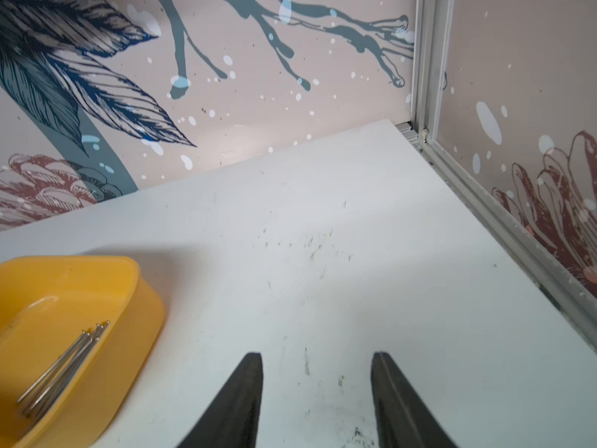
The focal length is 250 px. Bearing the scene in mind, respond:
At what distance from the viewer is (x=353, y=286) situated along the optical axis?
0.867ft

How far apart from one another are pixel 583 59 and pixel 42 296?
0.66 metres

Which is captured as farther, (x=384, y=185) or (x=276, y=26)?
(x=276, y=26)

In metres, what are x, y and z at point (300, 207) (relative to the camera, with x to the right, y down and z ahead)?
(0.004, -0.023, 0.368)

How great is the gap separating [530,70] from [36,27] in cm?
64.6

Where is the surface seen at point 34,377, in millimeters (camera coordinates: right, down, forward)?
(-275, 150, 286)

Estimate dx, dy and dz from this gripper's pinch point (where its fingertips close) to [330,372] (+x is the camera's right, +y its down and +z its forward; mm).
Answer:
(21, 70, 122)

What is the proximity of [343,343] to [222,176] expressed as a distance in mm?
358

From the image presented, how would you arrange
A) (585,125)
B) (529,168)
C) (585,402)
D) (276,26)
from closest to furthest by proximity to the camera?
(585,402)
(585,125)
(529,168)
(276,26)

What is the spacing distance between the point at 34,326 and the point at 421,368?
17.46 inches

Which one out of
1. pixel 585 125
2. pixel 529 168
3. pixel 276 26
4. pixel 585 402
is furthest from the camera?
pixel 276 26

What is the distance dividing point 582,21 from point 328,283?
1.073ft

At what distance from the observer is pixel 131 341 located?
245mm

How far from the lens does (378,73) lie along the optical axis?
449 millimetres

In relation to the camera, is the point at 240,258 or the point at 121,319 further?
the point at 240,258

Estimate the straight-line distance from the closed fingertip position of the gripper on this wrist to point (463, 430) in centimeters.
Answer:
15.8

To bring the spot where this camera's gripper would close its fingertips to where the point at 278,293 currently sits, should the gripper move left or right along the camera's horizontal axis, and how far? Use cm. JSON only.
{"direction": "left", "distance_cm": 2.8}

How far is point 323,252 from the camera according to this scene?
0.30m

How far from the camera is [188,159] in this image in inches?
19.83

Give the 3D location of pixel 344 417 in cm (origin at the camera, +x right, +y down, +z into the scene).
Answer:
(3.6, 14.0, 19.4)

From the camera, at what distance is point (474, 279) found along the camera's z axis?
23.6cm

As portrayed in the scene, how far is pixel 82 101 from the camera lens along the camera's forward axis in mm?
434

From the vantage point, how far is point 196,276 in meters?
0.33

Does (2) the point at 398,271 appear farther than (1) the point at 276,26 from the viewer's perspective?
No

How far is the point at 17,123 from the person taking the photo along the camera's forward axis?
0.44 metres

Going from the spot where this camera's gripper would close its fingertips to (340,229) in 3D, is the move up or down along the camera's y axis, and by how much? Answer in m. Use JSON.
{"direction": "up", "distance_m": 0.043}

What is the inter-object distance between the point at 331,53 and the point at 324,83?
0.04m
